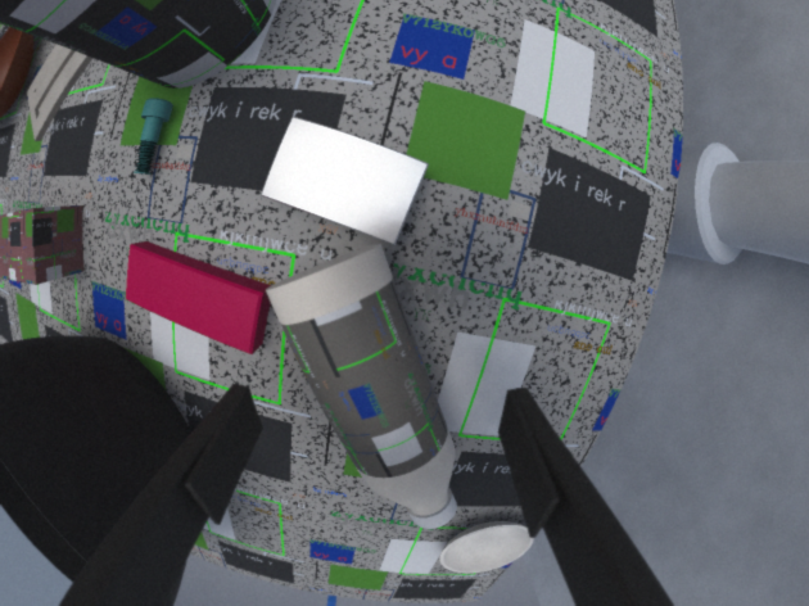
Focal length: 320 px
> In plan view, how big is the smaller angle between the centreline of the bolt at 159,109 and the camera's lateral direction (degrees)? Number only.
77
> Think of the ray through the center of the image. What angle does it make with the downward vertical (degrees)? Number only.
15
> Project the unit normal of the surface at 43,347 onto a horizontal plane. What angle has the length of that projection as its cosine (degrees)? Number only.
11
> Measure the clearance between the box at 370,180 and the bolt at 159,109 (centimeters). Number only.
8.4
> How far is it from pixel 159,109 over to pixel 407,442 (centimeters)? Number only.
21.7
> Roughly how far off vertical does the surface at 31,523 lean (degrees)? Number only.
2
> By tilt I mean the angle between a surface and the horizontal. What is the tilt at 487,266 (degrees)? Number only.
0
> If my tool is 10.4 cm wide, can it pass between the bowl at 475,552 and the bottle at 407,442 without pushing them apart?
No.
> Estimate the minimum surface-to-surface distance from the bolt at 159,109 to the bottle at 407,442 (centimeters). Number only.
11.0
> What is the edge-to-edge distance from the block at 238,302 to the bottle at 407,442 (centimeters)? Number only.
1.1
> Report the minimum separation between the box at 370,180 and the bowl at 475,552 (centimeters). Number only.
21.2
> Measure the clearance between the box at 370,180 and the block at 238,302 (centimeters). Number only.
4.3
